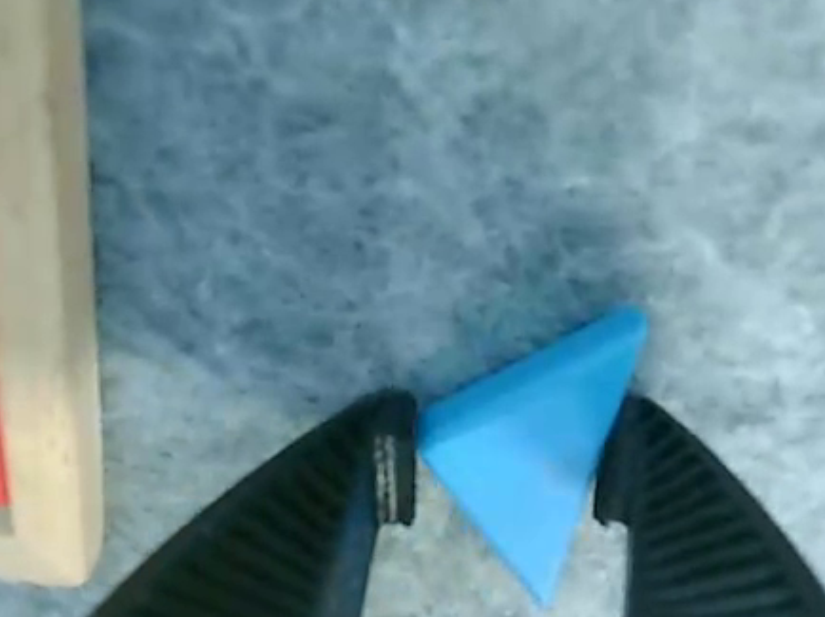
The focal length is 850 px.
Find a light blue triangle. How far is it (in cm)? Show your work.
Pixel: (514, 443)
Opposite edges: (440, 402), (597, 459)
Apparent span = sqrt((597 - 440)^2 + (459 - 402)^2) = 167 px
Real span: about 2.2 cm
Distance from the camera = focal length * real span / apparent span = 850 * 2.2 / 167 = 11.2 cm
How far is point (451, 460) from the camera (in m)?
0.11
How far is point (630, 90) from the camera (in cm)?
9.6
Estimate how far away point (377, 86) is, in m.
0.10
